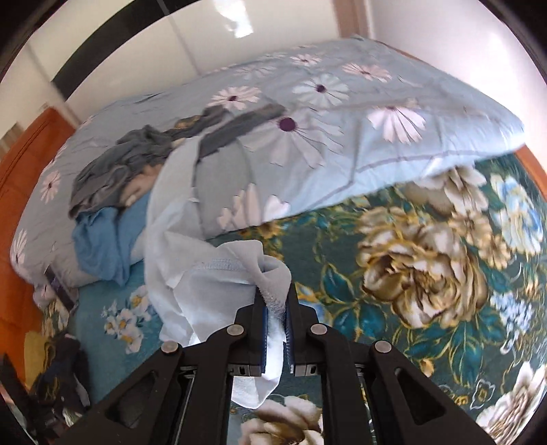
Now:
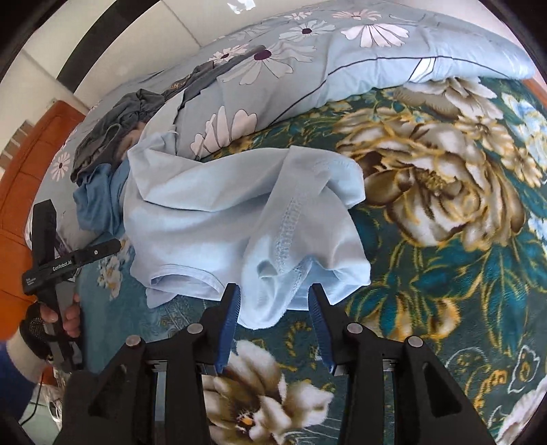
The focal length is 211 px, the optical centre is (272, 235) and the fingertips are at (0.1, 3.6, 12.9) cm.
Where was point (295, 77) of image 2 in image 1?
[327, 170]
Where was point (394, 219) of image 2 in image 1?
[397, 312]
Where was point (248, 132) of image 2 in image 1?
[278, 217]
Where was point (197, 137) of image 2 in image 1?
[225, 212]
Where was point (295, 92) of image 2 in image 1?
[326, 186]
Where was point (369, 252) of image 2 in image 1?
[379, 334]
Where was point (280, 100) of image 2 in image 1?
[311, 192]
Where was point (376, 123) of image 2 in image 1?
[389, 224]
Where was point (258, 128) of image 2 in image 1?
[288, 215]
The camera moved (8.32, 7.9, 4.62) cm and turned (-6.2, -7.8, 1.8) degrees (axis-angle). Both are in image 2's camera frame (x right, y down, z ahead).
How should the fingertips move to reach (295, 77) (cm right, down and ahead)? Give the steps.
Same point in image 1: (327, 170)
Lens distortion: significant, but it mostly cancels in the depth
With the camera's turn undone = (327, 170) rotated by (6.2, 7.8, -1.8) degrees = (359, 138)
Parallax in x = 359 - 295 = 64 px
Pixels from centre = 359 - 272 = 87 px
Depth = (focal length * move right - pixels from centre * move ahead) / parallax = (211 * 8.32 - 87 * 4.62) / 64 = (1755.52 - 401.94) / 64 = 1353.58 / 64 = 21.1 cm
Right of the camera: about 2.9 cm
Down from the camera: about -20.2 cm
From the fingertips = (right, down, depth) - fingertips = (2.9, -20.2, 21.1) - (0.1, 3.6, 12.9) = (2.8, -23.8, 8.2) cm
Between the fingers? no
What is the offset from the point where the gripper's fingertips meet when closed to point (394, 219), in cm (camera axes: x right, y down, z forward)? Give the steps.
Same point in image 1: (397, 312)
Lens distortion: too large to triangulate
Estimated depth: about 15.3 cm
Right of the camera: about 10.0 cm
Down from the camera: about -1.3 cm
From the fingertips = (right, down, depth) - fingertips = (10.0, -1.3, 15.3) - (0.1, 3.6, 12.9) = (9.9, -4.9, 2.4) cm
Between the fingers? no
